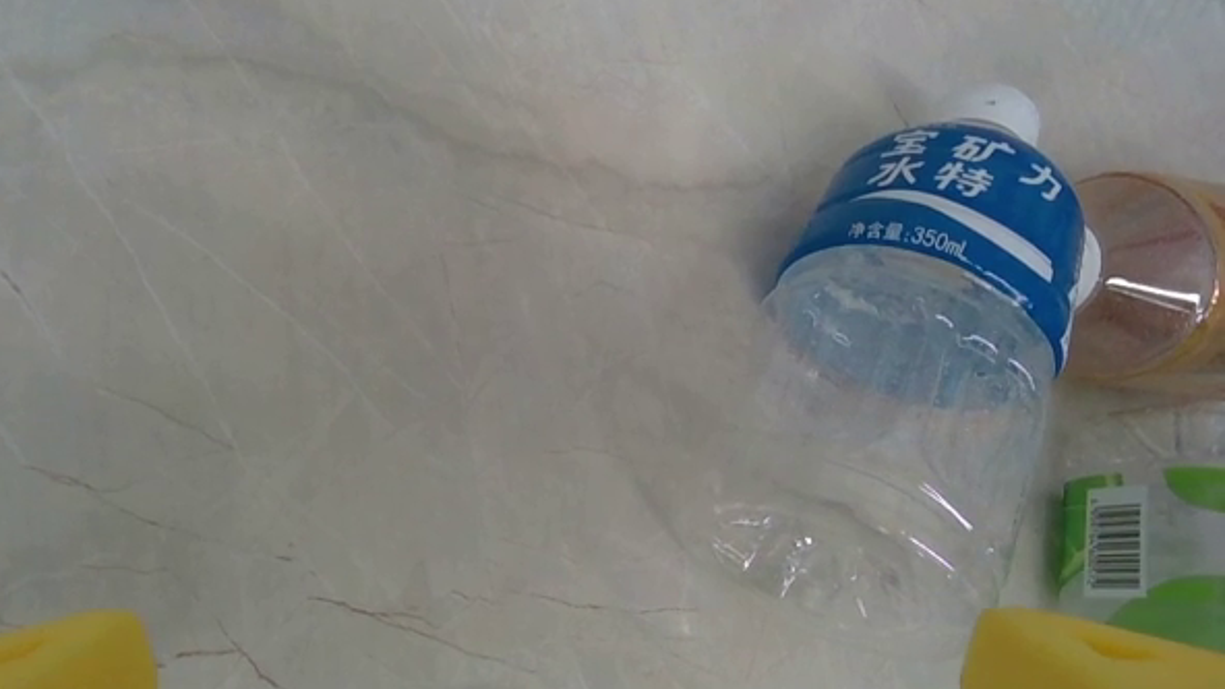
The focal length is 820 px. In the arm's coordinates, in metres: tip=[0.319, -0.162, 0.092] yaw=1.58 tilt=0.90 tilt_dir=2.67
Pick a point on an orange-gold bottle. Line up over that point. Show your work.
Orange-gold bottle: at (1143, 272)
Going straight down, the gripper lands at: (360, 638)
Offset right in the picture ≈ 0.203 m
Offset up in the picture ≈ 0.095 m
Picture right, in the arm's axes = (cos(yaw), sin(yaw)) = (cos(1.58), sin(1.58)) = (-0.009, 1.000)
Picture up, in the arm's axes = (-sin(yaw), cos(yaw)) = (-1.000, -0.009)
Move = offset right × picture right + offset up × picture up = 0.203 × (-0.009, 1.000) + 0.095 × (-1.000, -0.009) = (-0.097, 0.202) m
Goal = tip + move = (0.319, -0.162) + (-0.097, 0.202) = (0.222, 0.040) m
Length of the move = √((-0.097)² + 0.202²) = 0.224 m
Already lined up (within 0.02 m)? 0.224 ≥ 0.02, so no
